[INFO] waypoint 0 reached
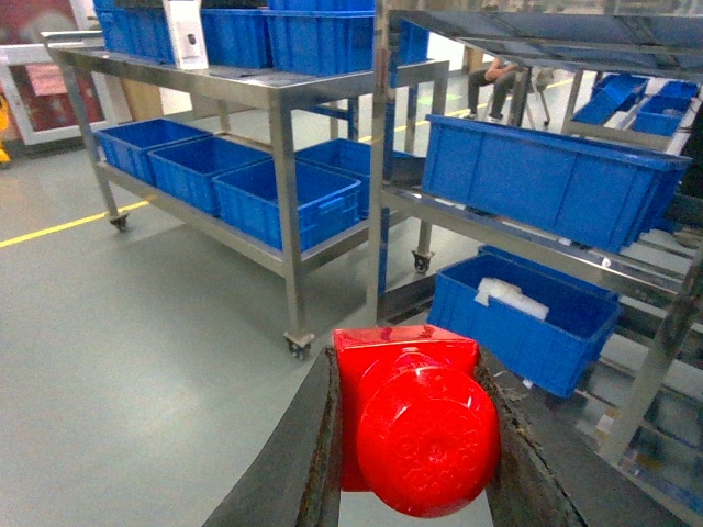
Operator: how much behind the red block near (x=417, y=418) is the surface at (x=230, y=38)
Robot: 55.4 in
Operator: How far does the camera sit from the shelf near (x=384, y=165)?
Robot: 40.9 in
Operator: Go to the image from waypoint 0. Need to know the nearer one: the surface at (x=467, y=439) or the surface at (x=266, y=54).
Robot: the surface at (x=467, y=439)
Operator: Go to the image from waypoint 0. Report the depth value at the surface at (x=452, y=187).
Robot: 39.6 in
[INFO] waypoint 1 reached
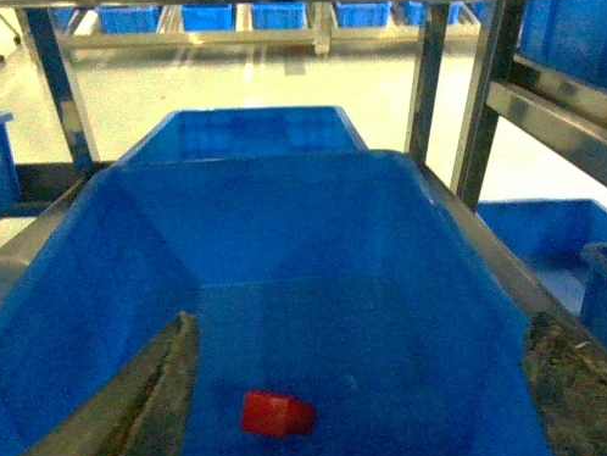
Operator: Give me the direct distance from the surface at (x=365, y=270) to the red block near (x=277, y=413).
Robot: 10.1 in
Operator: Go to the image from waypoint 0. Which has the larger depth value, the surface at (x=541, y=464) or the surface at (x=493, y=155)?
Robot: the surface at (x=493, y=155)
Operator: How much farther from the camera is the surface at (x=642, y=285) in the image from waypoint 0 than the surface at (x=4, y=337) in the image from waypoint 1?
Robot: 17.7 in
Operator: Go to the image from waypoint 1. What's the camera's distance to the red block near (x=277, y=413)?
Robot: 15.3 in
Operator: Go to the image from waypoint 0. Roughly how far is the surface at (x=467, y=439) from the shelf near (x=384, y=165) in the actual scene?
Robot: 39.6 in
